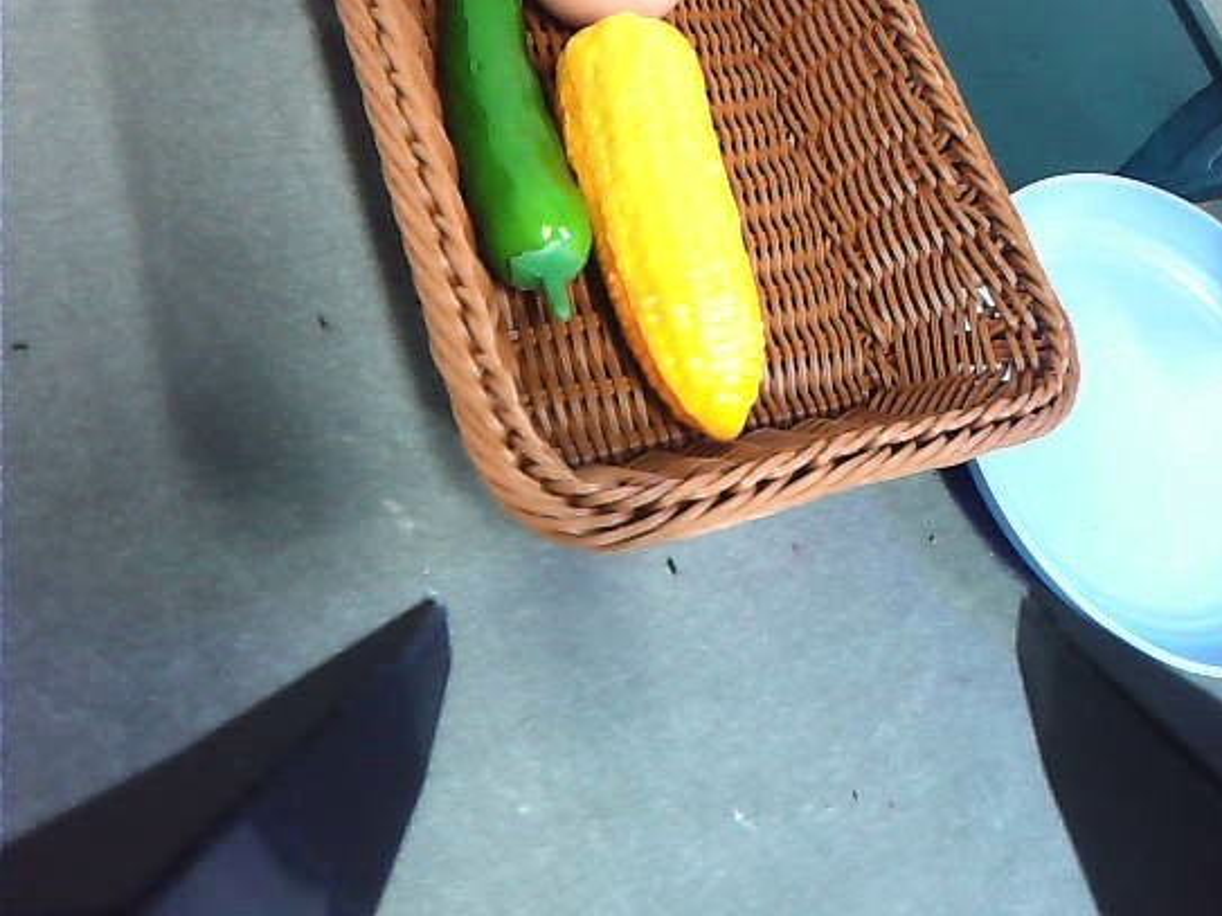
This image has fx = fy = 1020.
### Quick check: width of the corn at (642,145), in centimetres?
4.3

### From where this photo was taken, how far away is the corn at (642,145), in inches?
12.0

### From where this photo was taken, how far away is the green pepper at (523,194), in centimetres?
29.4

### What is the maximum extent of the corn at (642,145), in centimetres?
13.5

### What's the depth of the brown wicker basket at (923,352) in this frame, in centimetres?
35.6

